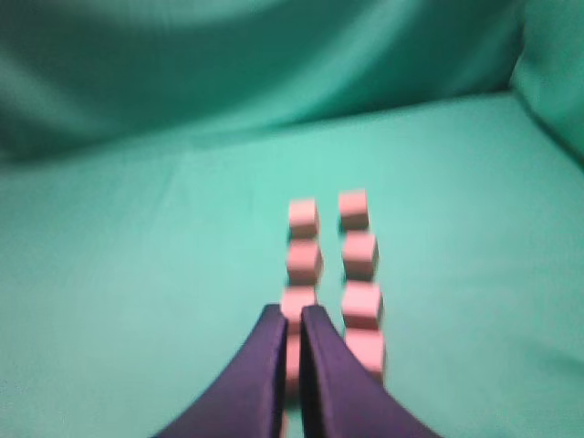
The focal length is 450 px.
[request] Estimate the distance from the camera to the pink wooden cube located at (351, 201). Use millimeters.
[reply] 499 millimetres
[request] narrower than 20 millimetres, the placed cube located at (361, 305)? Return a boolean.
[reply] false
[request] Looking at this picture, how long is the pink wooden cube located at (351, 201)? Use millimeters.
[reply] 44 millimetres
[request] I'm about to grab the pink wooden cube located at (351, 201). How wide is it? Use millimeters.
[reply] 29 millimetres
